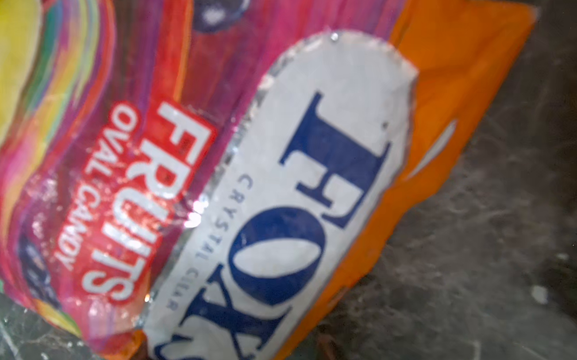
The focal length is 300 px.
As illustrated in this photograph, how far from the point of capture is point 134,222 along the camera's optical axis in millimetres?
54

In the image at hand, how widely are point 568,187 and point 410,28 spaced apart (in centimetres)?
6.5

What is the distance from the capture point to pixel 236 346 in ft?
0.214

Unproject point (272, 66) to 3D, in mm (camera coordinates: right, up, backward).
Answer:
(-3, 19, -54)

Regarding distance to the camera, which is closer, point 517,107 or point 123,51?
point 123,51

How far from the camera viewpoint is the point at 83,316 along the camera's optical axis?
0.201 feet

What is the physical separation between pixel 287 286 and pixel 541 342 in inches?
3.25

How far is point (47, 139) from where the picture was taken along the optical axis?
0.169ft

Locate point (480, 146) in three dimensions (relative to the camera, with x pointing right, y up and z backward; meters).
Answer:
(0.049, 0.008, -0.089)

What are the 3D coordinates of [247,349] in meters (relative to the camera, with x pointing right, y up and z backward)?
(-0.010, -0.036, -0.066)

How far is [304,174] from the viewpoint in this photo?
0.056 meters

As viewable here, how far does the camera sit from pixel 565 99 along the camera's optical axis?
87mm

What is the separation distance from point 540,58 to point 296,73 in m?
0.068

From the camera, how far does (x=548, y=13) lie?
0.276 feet

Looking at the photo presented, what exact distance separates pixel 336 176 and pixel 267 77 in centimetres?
2.1

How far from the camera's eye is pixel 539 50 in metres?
0.085

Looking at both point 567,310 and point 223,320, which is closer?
point 223,320

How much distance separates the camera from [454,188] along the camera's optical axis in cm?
9.0

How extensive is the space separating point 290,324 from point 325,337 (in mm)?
34

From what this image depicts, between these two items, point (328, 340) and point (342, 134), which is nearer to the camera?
point (342, 134)
